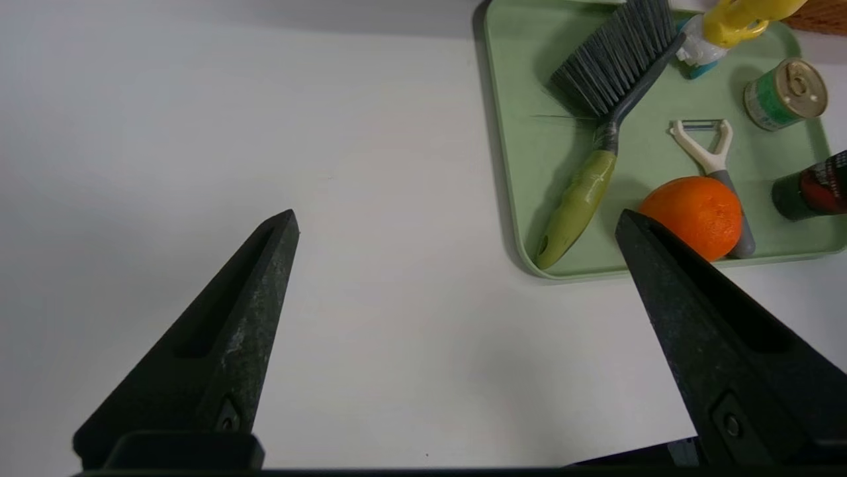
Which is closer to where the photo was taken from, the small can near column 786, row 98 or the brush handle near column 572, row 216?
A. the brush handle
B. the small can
A.
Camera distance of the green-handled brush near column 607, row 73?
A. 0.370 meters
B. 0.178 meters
A.
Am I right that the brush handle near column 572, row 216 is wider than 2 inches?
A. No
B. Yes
A.
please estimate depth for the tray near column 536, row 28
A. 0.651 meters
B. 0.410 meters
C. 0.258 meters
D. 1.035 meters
B.
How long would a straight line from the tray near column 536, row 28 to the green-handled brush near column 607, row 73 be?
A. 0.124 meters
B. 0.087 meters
B.
